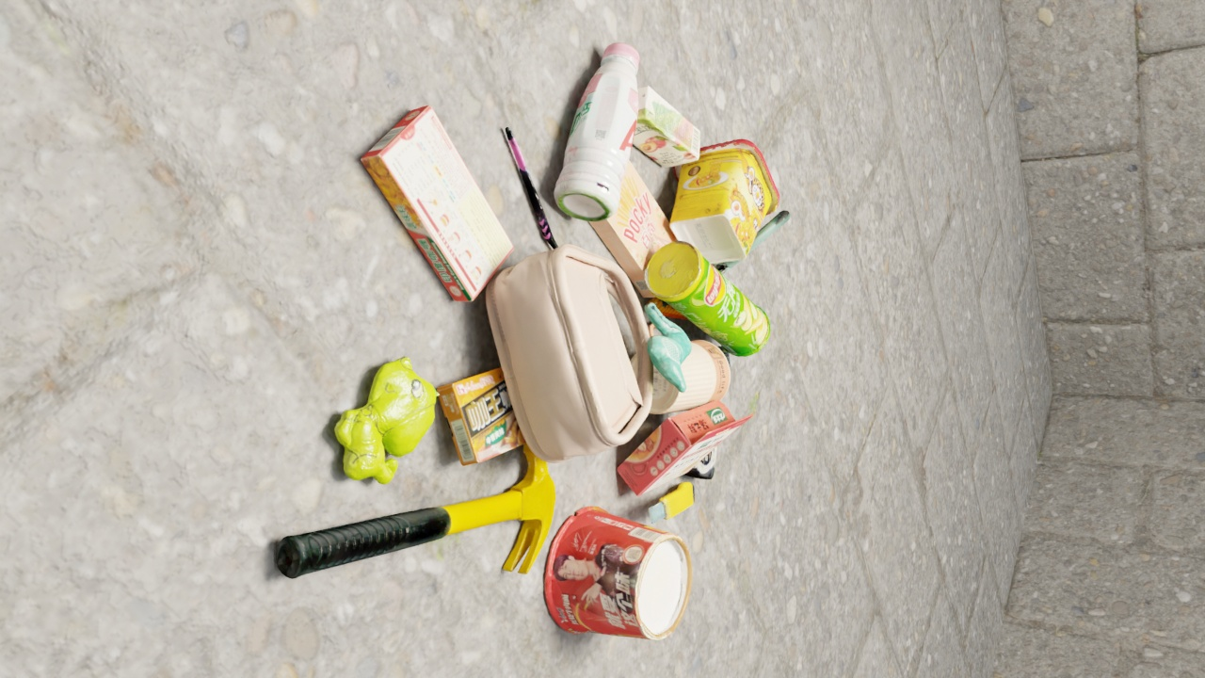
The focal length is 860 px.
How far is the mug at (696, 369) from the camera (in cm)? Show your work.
Endpoints: (652, 377), (730, 377)
Actual size ≈ 9.2 cm
Apparent size = 730 − 652 = 78 px
Distance from the camera = focal length × actual size ÷ apparent size = 860 × 9.2 ÷ 78 = 101.4 cm
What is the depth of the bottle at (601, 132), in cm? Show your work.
Endpoints: (624, 43), (580, 219)
Actual size ≈ 19.2 cm
Apparent size = √((624 − 580)² + (219 − 43)²) = 181 px
Distance from the camera = focal length × actual size ÷ apparent size = 860 × 19.2 ÷ 181 = 91.2 cm
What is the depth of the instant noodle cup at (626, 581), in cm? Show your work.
Endpoints: (543, 573), (691, 573)
Actual size ≈ 15.6 cm
Apparent size = 691 − 543 = 148 px
Distance from the camera = focal length × actual size ÷ apparent size = 860 × 15.6 ÷ 148 = 90.6 cm
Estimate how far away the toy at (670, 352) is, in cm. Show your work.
Endpoints: (648, 303), (684, 391)
Actual size ≈ 10.4 cm
Apparent size = √((684 − 648)² + (391 − 303)²) = 95 px
Distance from the camera = focal length × actual size ÷ apparent size = 860 × 10.4 ÷ 95 = 94.1 cm
